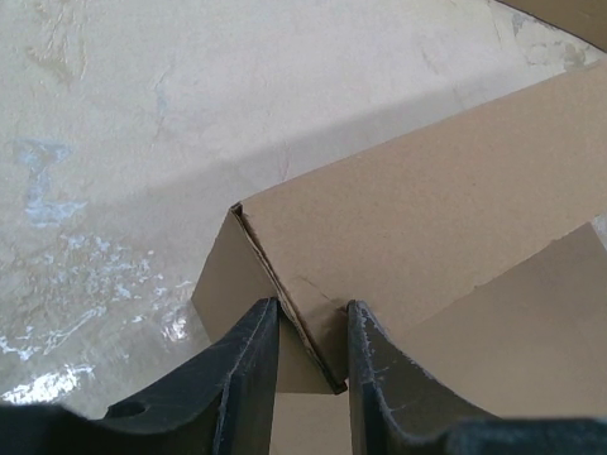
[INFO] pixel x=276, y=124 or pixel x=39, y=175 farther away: pixel x=276, y=124
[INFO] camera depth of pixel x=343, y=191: 15.7 cm
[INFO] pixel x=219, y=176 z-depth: 33.5 cm
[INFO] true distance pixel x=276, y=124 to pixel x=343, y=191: 21.2 cm
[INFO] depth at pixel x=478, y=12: 44.5 cm
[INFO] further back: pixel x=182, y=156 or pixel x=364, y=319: pixel x=182, y=156
